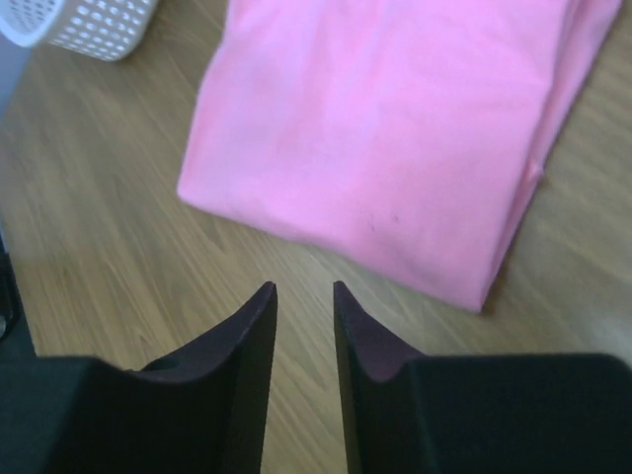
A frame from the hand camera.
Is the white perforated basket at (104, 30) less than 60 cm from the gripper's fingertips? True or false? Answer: true
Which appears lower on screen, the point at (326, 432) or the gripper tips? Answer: the point at (326, 432)
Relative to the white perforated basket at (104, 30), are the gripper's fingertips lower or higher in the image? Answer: lower
